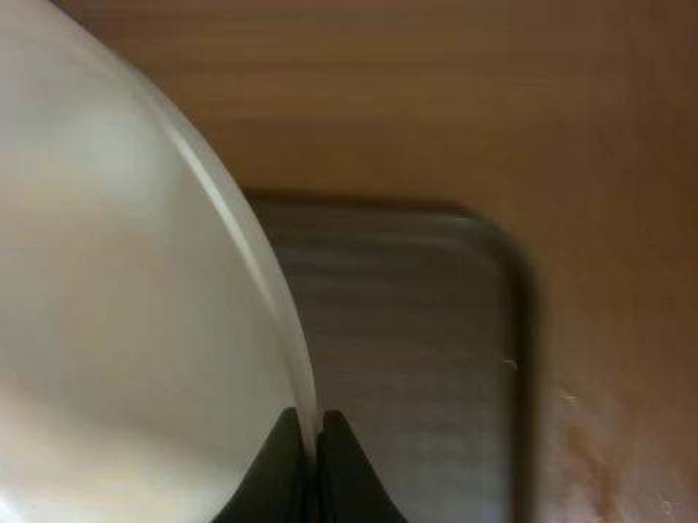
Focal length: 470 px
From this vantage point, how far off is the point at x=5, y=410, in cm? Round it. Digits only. 11
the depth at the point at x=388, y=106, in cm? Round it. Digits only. 31
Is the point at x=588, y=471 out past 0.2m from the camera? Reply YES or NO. YES
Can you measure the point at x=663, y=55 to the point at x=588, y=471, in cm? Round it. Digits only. 27
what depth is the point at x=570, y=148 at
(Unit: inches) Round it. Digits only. 12
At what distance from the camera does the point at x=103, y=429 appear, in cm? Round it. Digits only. 11
